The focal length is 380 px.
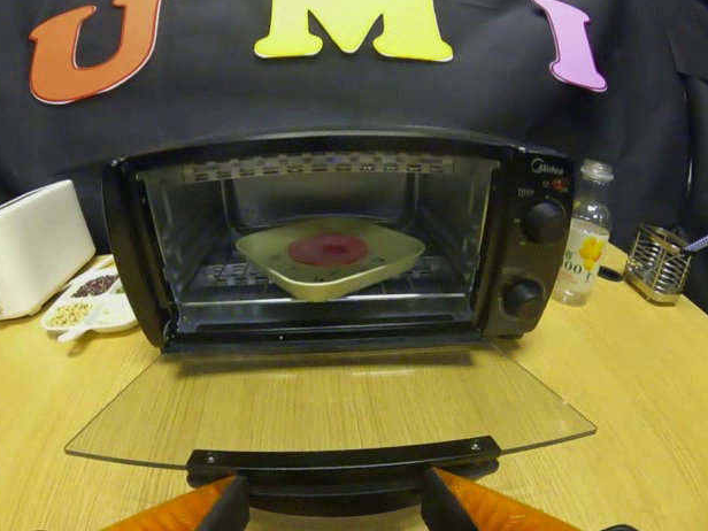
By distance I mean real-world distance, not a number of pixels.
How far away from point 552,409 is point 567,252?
20.4 centimetres

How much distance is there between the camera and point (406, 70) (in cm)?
52.9

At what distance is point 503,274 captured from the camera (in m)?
0.256

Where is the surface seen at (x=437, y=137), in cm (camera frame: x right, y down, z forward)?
(5.2, -9.3, 21.5)

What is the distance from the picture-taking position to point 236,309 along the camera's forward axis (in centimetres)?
27.7

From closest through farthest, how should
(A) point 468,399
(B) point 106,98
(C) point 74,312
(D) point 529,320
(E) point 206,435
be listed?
1. (E) point 206,435
2. (A) point 468,399
3. (D) point 529,320
4. (C) point 74,312
5. (B) point 106,98

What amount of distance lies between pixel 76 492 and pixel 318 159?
295mm

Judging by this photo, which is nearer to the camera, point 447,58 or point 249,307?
point 249,307

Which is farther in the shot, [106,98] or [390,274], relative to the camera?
[106,98]

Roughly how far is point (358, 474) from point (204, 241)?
11.51 inches

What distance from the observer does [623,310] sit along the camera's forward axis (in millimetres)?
356

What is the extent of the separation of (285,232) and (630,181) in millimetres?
783

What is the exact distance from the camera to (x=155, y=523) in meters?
0.076

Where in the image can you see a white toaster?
(22, 247)

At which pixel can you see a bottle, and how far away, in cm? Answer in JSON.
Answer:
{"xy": [586, 233], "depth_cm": 33.1}

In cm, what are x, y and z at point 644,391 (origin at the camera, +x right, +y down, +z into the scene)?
(26.3, 11.0, 23.3)

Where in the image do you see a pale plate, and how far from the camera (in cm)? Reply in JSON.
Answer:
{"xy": [330, 256], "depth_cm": 31.3}

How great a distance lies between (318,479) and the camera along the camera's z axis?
129mm

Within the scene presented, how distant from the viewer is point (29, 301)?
325 millimetres

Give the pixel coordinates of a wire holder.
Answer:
(658, 262)

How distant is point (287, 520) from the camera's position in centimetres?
15.1
